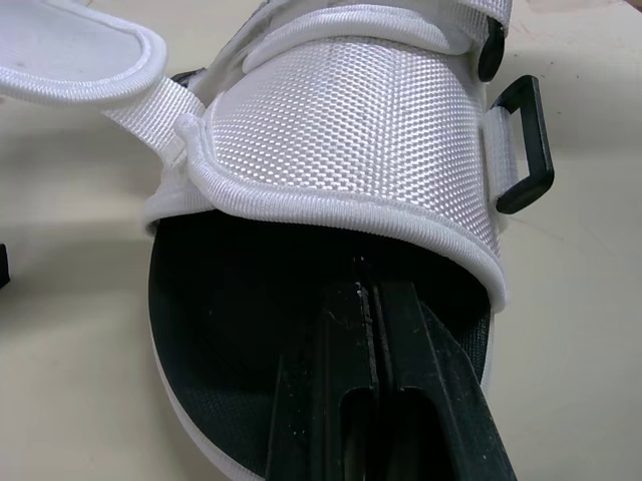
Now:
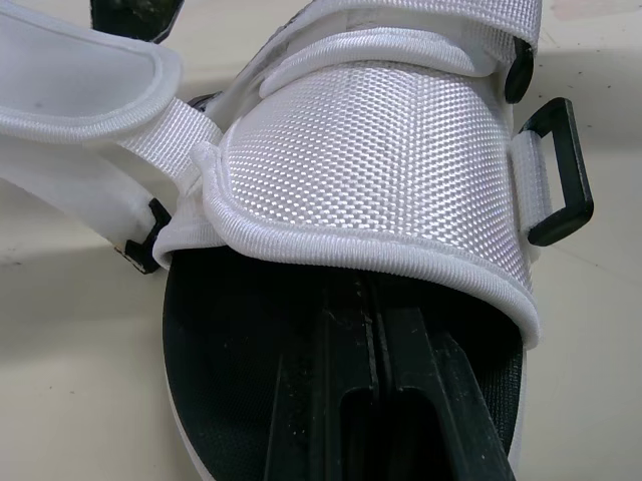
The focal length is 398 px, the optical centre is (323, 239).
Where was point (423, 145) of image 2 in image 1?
[400, 116]
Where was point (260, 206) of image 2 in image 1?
[244, 170]
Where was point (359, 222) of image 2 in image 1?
[338, 185]
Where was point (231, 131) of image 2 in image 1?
[214, 104]
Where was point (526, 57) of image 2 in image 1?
[497, 36]
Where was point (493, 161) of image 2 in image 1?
[465, 134]
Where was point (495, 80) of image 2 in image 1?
[469, 59]
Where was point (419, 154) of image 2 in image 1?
[395, 124]
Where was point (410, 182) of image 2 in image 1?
[387, 150]
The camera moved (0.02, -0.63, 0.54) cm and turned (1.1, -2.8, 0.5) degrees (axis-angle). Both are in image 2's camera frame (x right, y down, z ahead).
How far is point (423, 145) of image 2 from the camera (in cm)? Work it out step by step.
In image 1: (400, 116)
Lens distortion: small
Corrected for the turn = (400, 116) rotated by (-1.1, 2.8, -0.5) degrees = (419, 122)
Disparity in y = 122 - 145 = -23 px
Pixels from centre = 122 - 239 = -117 px
Depth = (focal length · move down - pixels from centre · move ahead) / disparity = (398 · (-0.63) - (-117) · 0.54) / (-23) = (-250.74 - (-63.18)) / (-23) = -187.56 / (-23) = 8.2 cm
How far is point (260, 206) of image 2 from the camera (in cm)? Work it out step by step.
In image 1: (244, 170)
Lens distortion: small
Corrected for the turn = (244, 170) rotated by (-1.1, 2.8, -0.5) degrees = (264, 179)
Disparity in y = 179 - 206 = -27 px
Pixels from centre = 179 - 239 = -60 px
Depth = (focal length · move down - pixels from centre · move ahead) / disparity = (398 · (-0.63) - (-60) · 0.54) / (-27) = (-250.74 - (-32.4)) / (-27) = -218.34 / (-27) = 8.1 cm
